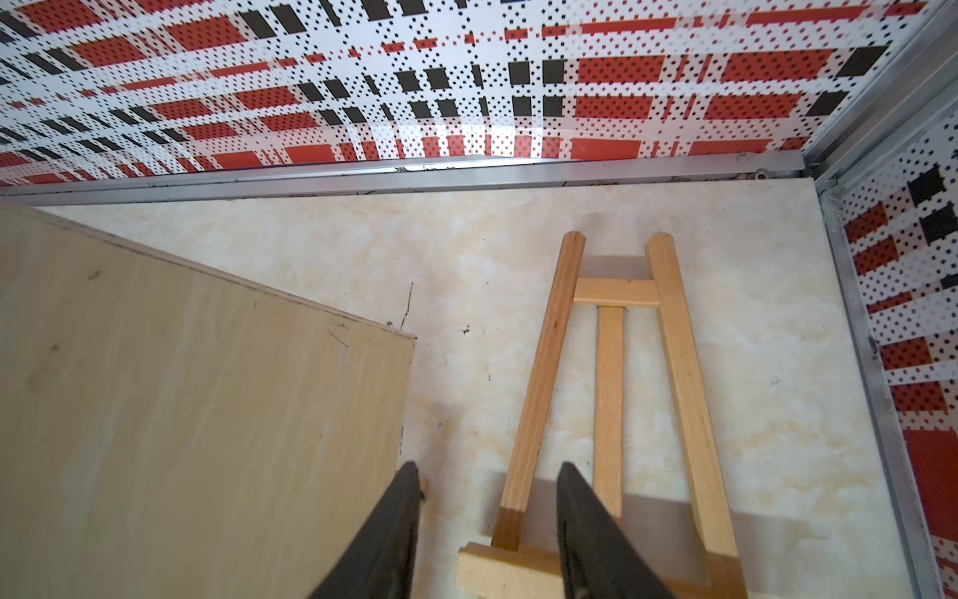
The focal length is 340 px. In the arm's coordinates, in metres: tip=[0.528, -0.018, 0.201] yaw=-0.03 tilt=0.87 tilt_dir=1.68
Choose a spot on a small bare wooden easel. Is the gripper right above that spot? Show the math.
Small bare wooden easel: pixel (503, 570)
Going straight down, the gripper lands at: (518, 461)
Gap right in the image ~ -0.009 m
Gap up in the image ~ -0.056 m
Image right, in the arm's axes = (cos(yaw), sin(yaw)) = (cos(-0.03), sin(-0.03)) = (1.000, -0.030)
Image up, in the arm's axes = (-sin(yaw), cos(yaw)) = (0.030, 1.000)
Move = gap right * image right + gap up * image up = -0.009 * (1.000, -0.030) + (-0.056) * (0.030, 1.000) = (-0.011, -0.056) m
Goal = tip + move = (0.528, -0.018) + (-0.011, -0.056) = (0.517, -0.074) m
Length of the move = sqrt((-0.011)**2 + (-0.056)**2) = 0.057 m
Lined up (within 0.02 m)? 0.057 >= 0.02, so no
